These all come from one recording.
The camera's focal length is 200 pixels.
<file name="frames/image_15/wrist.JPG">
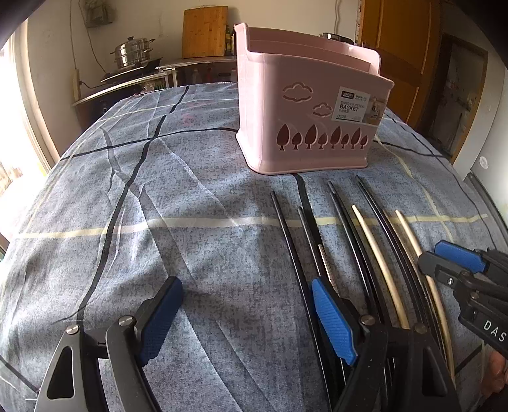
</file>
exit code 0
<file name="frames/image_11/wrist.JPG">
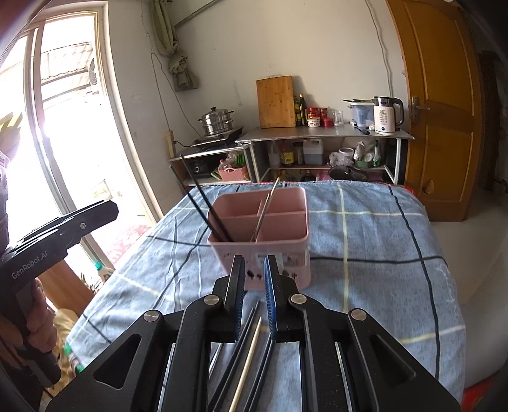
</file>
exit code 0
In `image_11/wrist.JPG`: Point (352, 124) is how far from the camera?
roughly 123.7 centimeters
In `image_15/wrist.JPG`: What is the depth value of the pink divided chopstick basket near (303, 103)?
roughly 14.9 centimeters
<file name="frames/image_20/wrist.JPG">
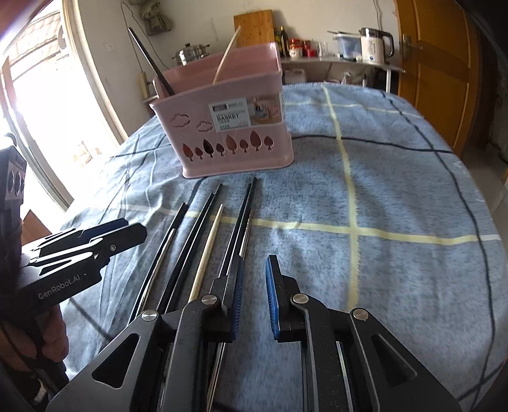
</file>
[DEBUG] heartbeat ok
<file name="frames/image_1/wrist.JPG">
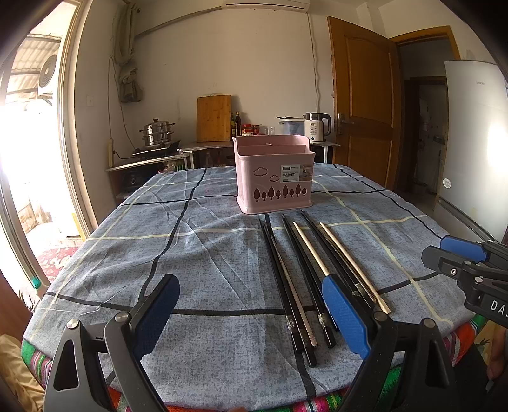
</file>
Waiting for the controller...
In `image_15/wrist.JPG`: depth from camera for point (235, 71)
roughly 121.1 centimeters
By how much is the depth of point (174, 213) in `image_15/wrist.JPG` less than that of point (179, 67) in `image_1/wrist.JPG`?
114.8 centimeters
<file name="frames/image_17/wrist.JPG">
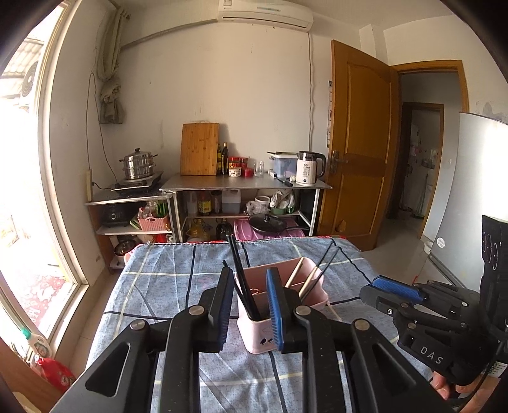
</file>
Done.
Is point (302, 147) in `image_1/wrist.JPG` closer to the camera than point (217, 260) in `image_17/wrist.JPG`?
yes
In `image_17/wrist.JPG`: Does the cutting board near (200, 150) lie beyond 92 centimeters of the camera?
yes
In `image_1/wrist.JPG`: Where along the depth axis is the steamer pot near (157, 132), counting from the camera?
roughly 129.4 centimeters
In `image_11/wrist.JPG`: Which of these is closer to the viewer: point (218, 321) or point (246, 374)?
point (218, 321)
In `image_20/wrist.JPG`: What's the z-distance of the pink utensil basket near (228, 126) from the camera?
roughly 19.2 centimeters
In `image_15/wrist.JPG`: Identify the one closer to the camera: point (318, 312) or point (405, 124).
point (318, 312)
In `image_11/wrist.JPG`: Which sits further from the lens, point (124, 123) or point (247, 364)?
point (124, 123)
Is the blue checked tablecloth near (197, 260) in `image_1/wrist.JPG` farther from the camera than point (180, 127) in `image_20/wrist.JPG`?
yes
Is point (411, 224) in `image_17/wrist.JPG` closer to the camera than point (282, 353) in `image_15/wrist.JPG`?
no
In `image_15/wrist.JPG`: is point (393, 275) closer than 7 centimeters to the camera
no
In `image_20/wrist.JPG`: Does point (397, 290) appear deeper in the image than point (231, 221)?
no
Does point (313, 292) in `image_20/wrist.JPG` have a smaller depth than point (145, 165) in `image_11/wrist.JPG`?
yes
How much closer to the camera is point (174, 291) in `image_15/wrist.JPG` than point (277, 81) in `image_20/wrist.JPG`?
5.3 centimeters
